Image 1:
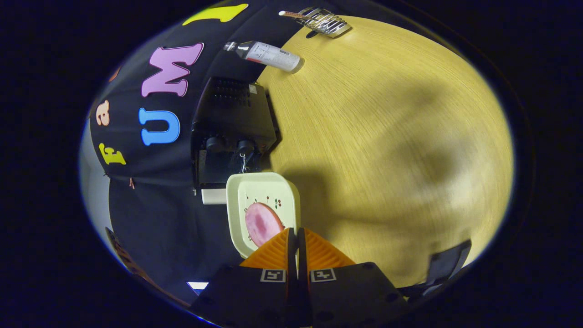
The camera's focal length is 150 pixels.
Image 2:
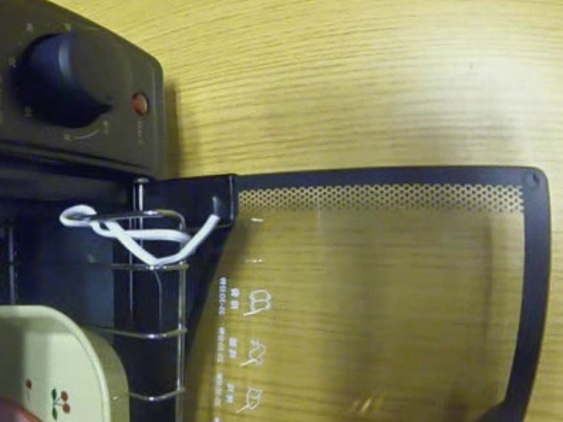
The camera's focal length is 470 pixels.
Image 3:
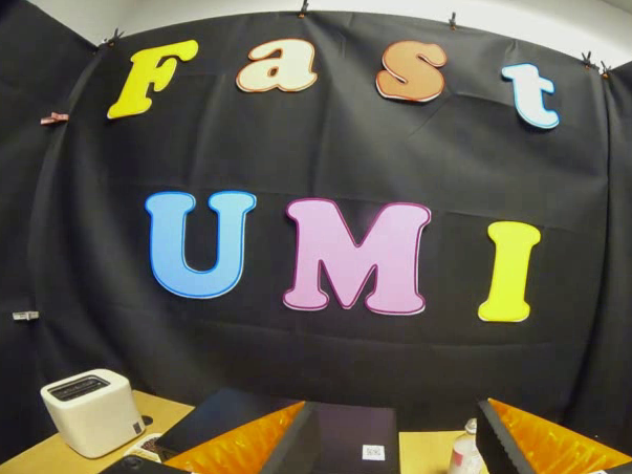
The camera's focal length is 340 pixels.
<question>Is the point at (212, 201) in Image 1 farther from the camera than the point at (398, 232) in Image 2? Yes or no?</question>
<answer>Yes</answer>
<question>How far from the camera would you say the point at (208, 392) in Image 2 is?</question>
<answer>~215 mm</answer>
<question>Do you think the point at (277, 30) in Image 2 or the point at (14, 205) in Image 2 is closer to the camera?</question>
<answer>The point at (14, 205) in Image 2</answer>
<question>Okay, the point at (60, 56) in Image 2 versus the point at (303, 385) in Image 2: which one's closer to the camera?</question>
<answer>The point at (60, 56) in Image 2</answer>
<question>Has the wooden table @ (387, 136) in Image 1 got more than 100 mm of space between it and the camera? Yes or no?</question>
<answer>Yes</answer>
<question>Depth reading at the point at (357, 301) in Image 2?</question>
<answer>~198 mm</answer>
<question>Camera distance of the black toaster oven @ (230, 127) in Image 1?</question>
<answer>~248 mm</answer>
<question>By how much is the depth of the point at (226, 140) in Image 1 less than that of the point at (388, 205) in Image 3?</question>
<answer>570 mm</answer>
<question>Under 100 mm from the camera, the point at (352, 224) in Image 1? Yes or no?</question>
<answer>No</answer>
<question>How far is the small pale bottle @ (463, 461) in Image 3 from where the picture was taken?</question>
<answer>~401 mm</answer>
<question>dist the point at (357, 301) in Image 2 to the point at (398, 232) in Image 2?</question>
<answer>~38 mm</answer>
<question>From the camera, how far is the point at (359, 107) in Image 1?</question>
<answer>~177 mm</answer>
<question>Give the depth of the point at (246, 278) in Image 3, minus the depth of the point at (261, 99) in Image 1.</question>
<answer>509 mm</answer>
